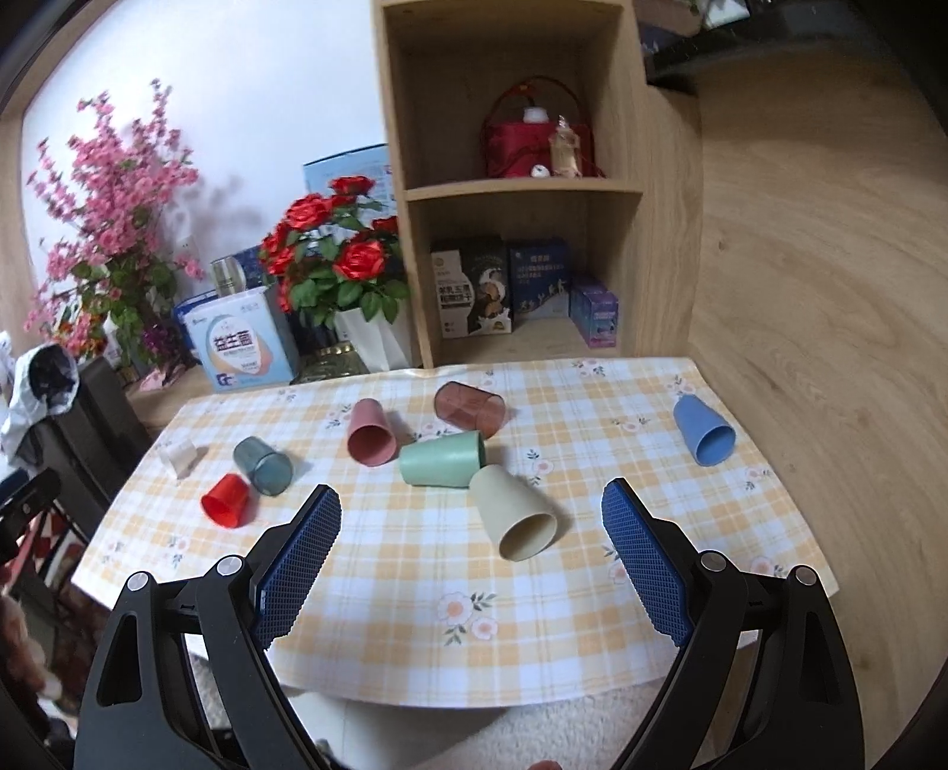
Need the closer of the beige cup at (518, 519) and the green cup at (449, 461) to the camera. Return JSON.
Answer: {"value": "beige cup"}
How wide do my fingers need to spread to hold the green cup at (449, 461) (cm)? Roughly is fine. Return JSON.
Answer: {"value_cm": 6}
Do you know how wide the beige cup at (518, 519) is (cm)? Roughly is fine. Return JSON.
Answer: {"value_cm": 7}
